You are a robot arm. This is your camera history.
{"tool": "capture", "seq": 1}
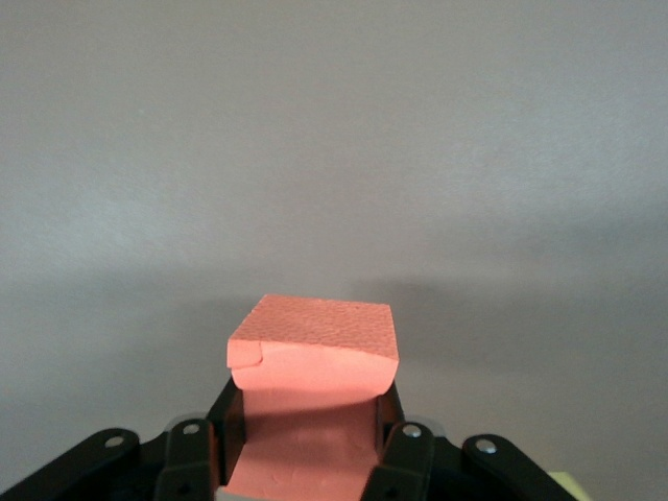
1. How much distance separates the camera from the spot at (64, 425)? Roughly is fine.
31 centimetres.
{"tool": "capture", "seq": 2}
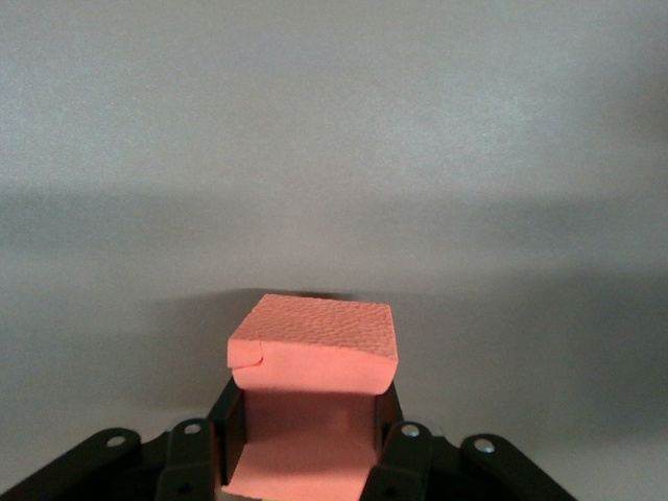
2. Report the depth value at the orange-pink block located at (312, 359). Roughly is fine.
14 centimetres.
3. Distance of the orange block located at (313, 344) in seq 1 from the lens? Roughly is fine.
14 centimetres.
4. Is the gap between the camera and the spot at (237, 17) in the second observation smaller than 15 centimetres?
No.
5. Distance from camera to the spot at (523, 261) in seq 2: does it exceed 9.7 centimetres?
Yes.
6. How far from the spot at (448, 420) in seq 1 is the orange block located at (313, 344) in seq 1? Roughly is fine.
20 centimetres.
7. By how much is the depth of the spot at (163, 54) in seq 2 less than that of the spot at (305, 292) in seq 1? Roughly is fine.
10 centimetres.
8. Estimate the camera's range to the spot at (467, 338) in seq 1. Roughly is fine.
29 centimetres.
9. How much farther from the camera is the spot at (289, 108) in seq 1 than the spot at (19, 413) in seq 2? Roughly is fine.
7 centimetres.
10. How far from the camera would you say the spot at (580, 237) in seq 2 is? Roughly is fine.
23 centimetres.
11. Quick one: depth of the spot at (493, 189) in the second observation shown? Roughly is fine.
22 centimetres.
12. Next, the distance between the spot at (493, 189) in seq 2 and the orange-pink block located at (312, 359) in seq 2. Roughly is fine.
14 centimetres.
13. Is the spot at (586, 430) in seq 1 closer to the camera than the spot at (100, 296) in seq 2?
No.
